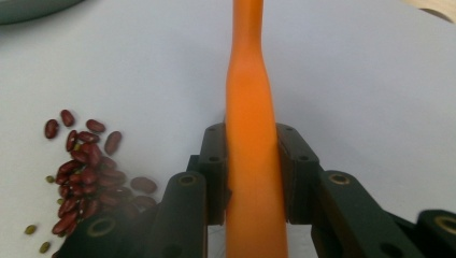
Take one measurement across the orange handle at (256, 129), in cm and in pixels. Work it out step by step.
True span: about 1.9 cm
Edges: (227, 129), (275, 129)
Span in pixels = 275 - 227 = 48 px
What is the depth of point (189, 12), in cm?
22.3
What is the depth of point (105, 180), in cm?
15.0
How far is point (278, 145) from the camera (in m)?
0.090
